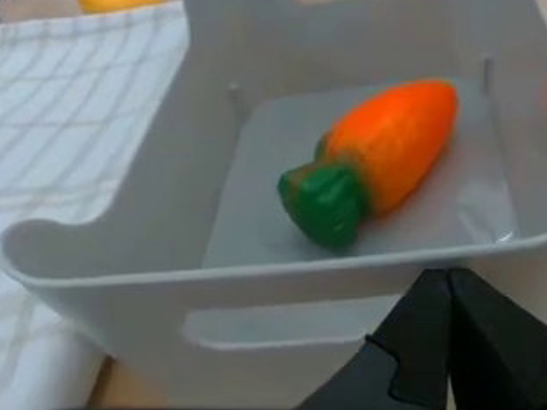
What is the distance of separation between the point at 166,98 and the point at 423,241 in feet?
0.354

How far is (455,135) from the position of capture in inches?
9.51

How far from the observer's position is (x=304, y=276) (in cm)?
11.6

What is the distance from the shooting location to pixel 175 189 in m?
0.215

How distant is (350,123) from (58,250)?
10.8 centimetres

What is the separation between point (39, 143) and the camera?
0.302m

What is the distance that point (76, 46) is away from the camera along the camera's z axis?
1.233ft

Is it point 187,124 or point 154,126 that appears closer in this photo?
point 154,126

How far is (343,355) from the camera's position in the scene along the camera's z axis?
0.462 feet

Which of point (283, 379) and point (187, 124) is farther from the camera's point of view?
point (187, 124)

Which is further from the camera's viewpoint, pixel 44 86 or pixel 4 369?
pixel 44 86

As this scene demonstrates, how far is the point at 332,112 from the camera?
0.280m

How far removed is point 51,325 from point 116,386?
0.028 metres

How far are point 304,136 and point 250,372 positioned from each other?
0.457 ft

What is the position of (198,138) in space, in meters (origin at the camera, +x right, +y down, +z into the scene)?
(-0.029, -0.027, 0.239)

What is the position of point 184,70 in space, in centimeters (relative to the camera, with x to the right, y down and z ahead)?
(-3.4, -5.4, 23.5)

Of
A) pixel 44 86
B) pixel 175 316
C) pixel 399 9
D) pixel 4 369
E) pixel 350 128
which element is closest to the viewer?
pixel 175 316

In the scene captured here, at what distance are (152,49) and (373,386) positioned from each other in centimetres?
32.3

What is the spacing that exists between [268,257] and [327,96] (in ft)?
0.359

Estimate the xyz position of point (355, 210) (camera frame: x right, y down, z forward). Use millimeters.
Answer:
(30, 2, 204)

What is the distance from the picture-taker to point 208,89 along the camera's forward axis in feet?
0.835

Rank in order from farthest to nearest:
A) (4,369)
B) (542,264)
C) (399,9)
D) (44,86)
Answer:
1. (44,86)
2. (399,9)
3. (4,369)
4. (542,264)

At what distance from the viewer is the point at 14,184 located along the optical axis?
274 mm
